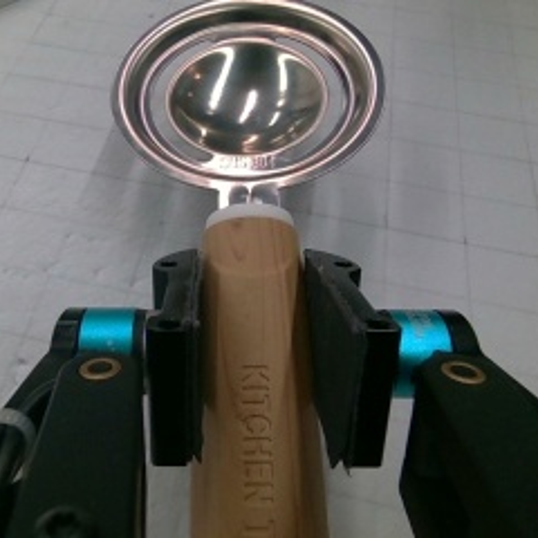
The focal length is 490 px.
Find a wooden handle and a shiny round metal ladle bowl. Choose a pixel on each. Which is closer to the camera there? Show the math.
Wooden handle: at (258, 498), depth: about 7.1 cm
Shiny round metal ladle bowl: at (247, 93), depth: about 12.6 cm
Comparison: 7.1 < 12.6
Answer: wooden handle
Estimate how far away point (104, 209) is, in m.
0.153
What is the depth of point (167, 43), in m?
0.133
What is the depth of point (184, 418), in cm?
7.0
